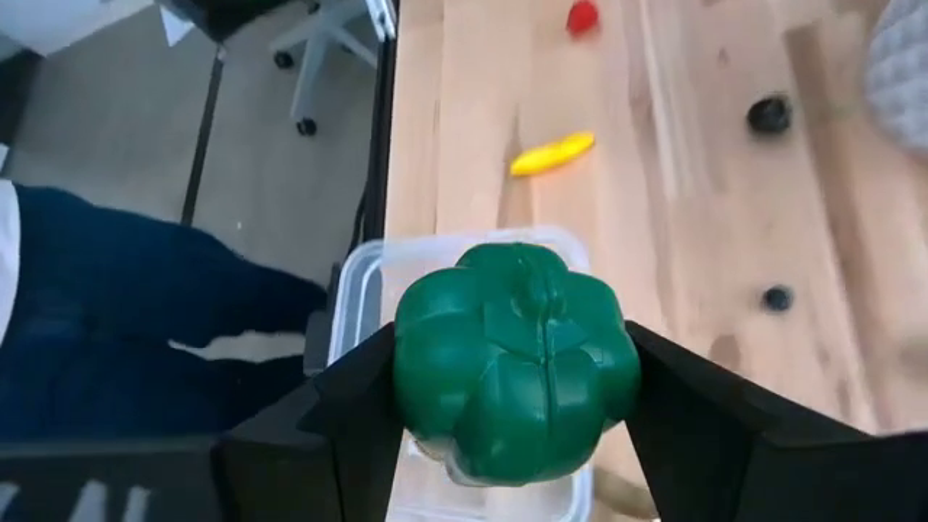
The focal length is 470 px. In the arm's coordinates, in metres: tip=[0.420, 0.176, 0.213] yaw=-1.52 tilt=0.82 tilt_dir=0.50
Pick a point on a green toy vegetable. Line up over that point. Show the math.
Green toy vegetable: at (516, 369)
Going straight down, the gripper lands at: (519, 341)
Offset right in the image ≈ 0.010 m
Offset up in the image ≈ -0.011 m
Image right, in the arm's axes = (cos(yaw), sin(yaw)) = (cos(-1.52), sin(-1.52)) = (0.051, -0.999)
Image up, in the arm's axes = (-sin(yaw), cos(yaw)) = (0.999, 0.051)
Move = offset right × image right + offset up × image up = 0.010 × (0.051, -0.999) + (-0.011) × (0.999, 0.051) = (-0.010, -0.011) m
New position = tip + move = (0.420, 0.176) + (-0.010, -0.011) = (0.410, 0.165) m
Length of the move = √((-0.010)² + (-0.011)²) = 0.015 m
Lined up to begin with (within 0.02 m)? 0.015 < 0.02, so yes
